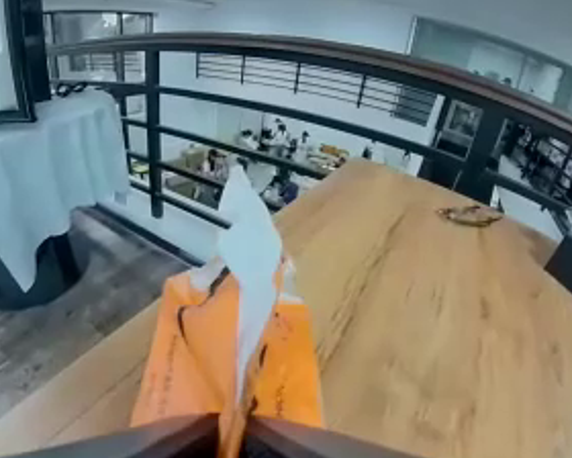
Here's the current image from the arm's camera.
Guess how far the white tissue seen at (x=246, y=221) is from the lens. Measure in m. ~0.129 meters
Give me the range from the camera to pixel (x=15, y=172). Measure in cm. ~62.2 centimeters
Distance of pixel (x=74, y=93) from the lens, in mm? ~1056 millimeters
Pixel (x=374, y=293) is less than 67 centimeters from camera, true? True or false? true
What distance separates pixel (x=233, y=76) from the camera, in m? ~6.405 meters
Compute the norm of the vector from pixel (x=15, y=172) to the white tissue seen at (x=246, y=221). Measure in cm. ~85.3 centimeters
